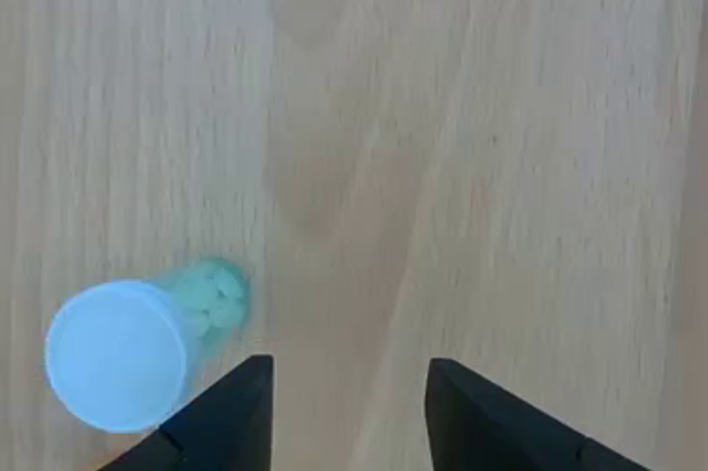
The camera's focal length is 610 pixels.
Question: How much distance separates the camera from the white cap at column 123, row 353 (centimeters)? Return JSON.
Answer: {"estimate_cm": 11}

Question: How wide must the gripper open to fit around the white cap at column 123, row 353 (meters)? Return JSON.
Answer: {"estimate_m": 0.03}

